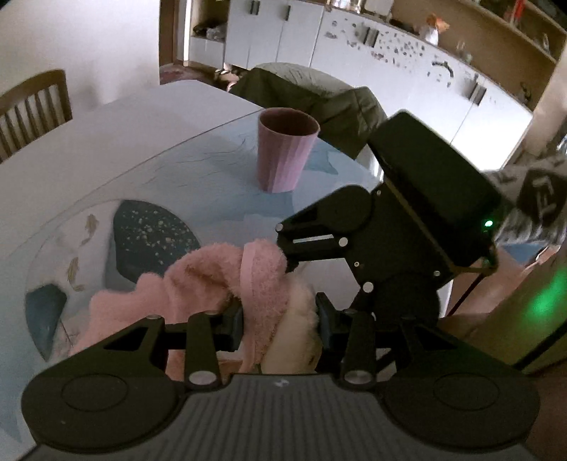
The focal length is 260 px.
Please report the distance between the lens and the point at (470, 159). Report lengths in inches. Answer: Estimated at 57.2 in.
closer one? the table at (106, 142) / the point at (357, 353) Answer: I'd say the point at (357, 353).
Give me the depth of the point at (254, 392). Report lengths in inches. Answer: That's 2.1 in.
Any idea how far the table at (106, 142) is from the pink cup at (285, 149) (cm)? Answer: It's about 34.9 cm.
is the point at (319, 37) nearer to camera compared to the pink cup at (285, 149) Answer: no
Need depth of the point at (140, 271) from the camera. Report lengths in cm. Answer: The camera is 26.7 cm from the point at (140, 271).
